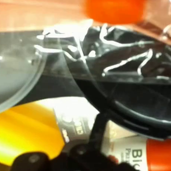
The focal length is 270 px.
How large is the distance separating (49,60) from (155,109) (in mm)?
62

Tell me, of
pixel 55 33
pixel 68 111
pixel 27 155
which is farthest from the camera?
pixel 68 111

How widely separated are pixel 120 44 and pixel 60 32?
29 mm

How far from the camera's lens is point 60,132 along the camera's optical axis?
0.20m

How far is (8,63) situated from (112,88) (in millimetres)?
55

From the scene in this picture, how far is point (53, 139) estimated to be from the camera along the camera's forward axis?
0.20 meters

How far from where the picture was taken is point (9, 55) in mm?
144

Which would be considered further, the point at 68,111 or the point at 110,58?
the point at 68,111

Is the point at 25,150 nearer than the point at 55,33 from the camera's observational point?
No

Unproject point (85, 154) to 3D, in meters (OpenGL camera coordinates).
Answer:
(0.000, -0.028, -0.113)

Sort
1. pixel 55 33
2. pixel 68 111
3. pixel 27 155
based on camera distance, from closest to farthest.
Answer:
pixel 27 155 → pixel 55 33 → pixel 68 111

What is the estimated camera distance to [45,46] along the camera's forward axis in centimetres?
13.8

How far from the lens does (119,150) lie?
18.0 cm

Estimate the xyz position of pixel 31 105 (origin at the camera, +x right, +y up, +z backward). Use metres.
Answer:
(-0.036, -0.014, -0.194)

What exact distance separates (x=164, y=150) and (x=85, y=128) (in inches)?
2.19

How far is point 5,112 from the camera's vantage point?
195 millimetres

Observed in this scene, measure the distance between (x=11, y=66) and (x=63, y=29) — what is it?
0.03 m

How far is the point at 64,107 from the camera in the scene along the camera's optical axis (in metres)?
0.19

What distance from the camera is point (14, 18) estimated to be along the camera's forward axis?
0.14 metres

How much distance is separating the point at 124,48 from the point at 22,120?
10.0 centimetres

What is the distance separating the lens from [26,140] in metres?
0.19

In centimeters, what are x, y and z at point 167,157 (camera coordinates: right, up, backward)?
(5.4, -4.8, -17.2)

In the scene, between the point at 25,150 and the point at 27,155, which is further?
the point at 25,150
